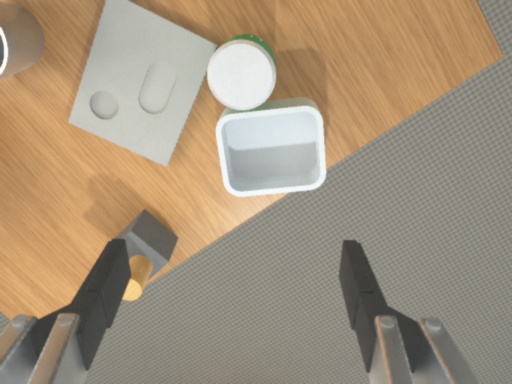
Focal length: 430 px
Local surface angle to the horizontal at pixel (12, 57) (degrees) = 89°
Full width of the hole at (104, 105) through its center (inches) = 1.5 inches
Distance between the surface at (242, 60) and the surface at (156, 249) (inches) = 11.5 inches
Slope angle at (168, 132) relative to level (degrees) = 0°
